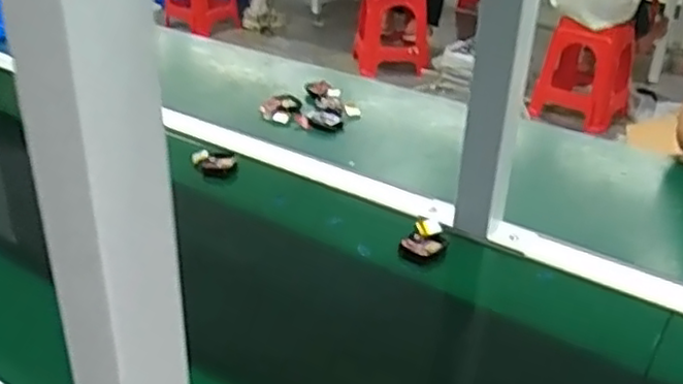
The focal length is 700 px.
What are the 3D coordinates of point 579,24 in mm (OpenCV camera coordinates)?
(907, -640, 2682)

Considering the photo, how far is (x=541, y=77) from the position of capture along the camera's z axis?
112.17 inches

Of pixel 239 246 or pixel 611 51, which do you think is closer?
pixel 239 246

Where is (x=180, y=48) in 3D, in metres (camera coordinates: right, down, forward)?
(-0.250, -0.223, 1.087)

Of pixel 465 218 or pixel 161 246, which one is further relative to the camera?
pixel 465 218

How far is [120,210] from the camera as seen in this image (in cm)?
28.5

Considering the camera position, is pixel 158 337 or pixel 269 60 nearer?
pixel 158 337

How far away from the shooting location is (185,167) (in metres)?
0.809

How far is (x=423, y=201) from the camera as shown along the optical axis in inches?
29.55

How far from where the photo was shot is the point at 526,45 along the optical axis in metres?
0.628

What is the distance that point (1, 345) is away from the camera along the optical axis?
60.2 centimetres

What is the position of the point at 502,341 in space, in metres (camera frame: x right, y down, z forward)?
(0.225, 0.208, 0.980)

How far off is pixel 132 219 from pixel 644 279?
0.530 metres

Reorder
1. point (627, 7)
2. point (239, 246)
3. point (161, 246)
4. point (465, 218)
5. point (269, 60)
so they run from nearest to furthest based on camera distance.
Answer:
point (161, 246)
point (239, 246)
point (465, 218)
point (269, 60)
point (627, 7)

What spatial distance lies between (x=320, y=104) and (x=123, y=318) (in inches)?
27.83

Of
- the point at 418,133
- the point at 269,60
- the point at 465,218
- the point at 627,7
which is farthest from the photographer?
the point at 627,7

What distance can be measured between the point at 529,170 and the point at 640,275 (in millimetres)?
247

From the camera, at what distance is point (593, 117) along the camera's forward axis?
273.7cm

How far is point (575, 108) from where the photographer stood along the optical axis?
2.814 metres

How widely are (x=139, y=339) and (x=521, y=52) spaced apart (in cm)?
43.9

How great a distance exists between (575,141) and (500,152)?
0.292 m

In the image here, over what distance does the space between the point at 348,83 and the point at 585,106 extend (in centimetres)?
190.9

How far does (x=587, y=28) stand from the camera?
264.5 cm
